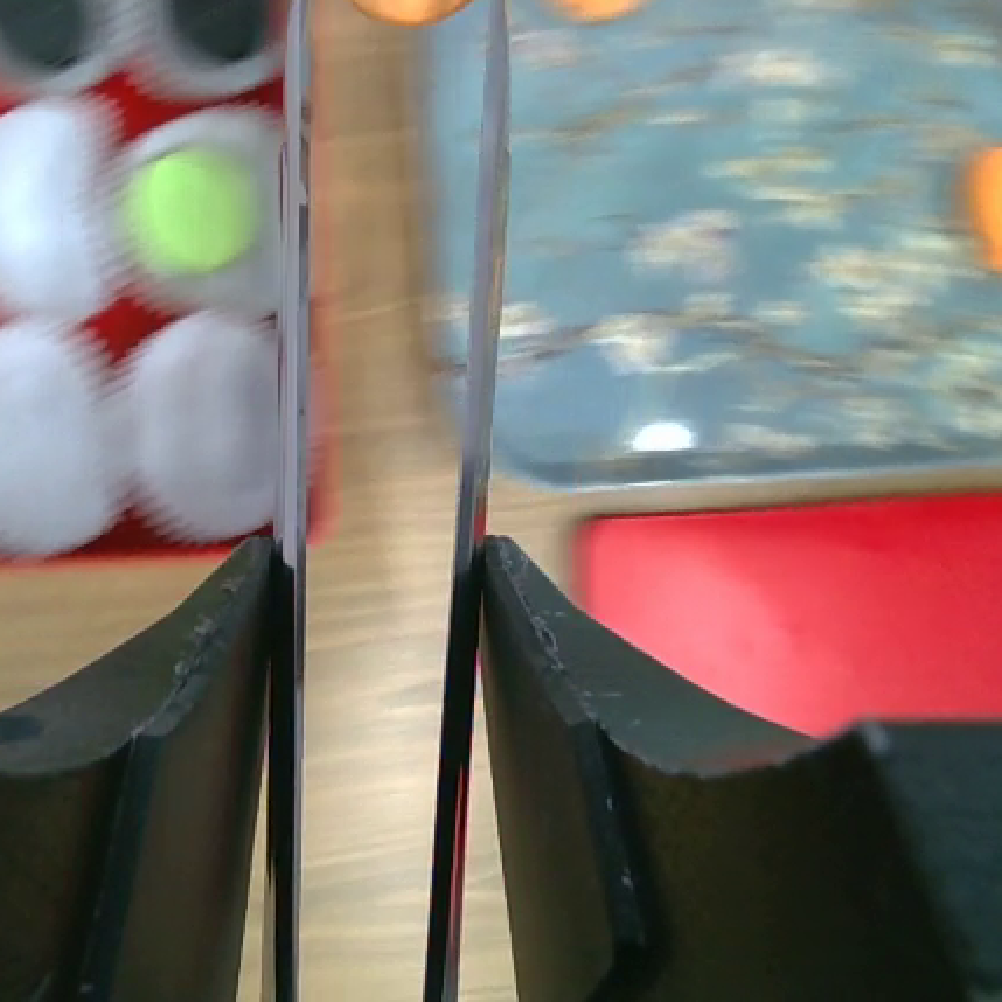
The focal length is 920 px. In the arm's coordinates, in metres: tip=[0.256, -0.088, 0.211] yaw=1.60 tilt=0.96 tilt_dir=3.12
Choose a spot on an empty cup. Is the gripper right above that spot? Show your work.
Empty cup: at (31, 209)
Where the gripper would land: (349, 533)
Error right in the picture ~ -0.116 m
Error up in the picture ~ 0.119 m
Picture right, in the arm's axes = (cos(yaw), sin(yaw)) = (cos(1.60), sin(1.60)) = (-0.029, 1.000)
Picture up, in the arm's axes = (-sin(yaw), cos(yaw)) = (-1.000, -0.029)
Move = error right * picture right + error up * picture up = -0.116 * (-0.029, 1.000) + 0.119 * (-1.000, -0.029) = (-0.116, -0.119) m
Goal = tip + move = (0.256, -0.088) + (-0.116, -0.119) = (0.140, -0.207) m
Length of the move = sqrt((-0.116)**2 + (-0.119)**2) = 0.166 m
Lined up (within 0.02 m)? 0.166 >= 0.02, so no
